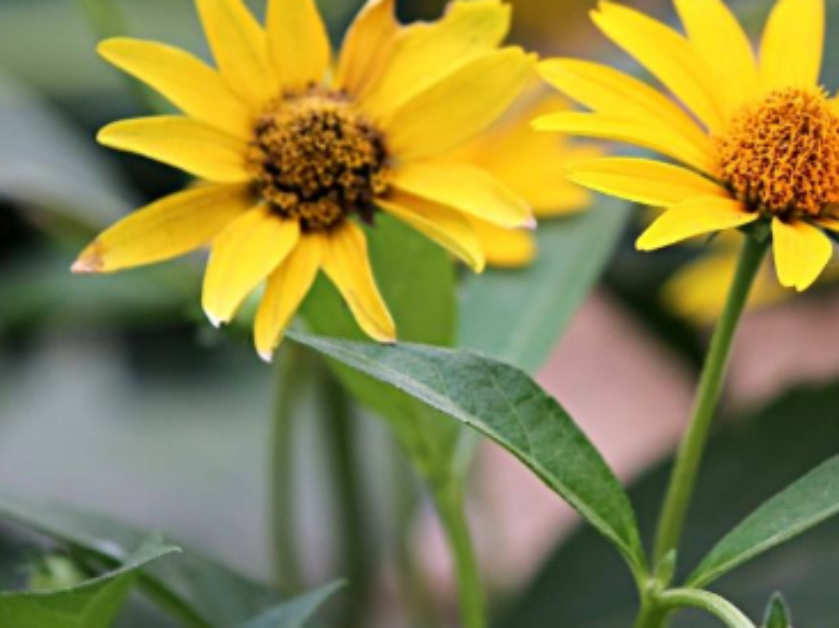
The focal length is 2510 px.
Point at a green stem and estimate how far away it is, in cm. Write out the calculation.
Pixel: (707, 399)
Opposite edges: (659, 562), (755, 232)
Size in pixels = sqrt((755 - 659)^2 + (562 - 232)^2) = 344 px
Actual size: about 4.0 cm
Depth = focal length * actual size / size in pixels = 2510 * 4.0 / 344 = 29.2 cm
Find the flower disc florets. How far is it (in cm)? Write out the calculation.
Pixel: (317, 159)
Opposite edges: (267, 111), (372, 212)
Size in pixels = sqrt((372 - 267)^2 + (212 - 111)^2) = 146 px
Actual size: about 1.8 cm
Depth = focal length * actual size / size in pixels = 2510 * 1.8 / 146 = 30.9 cm
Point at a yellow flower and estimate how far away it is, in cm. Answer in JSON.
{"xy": [780, 134], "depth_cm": 29.3}
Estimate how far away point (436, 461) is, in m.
0.31
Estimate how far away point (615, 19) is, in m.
0.30
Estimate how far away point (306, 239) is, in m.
0.30
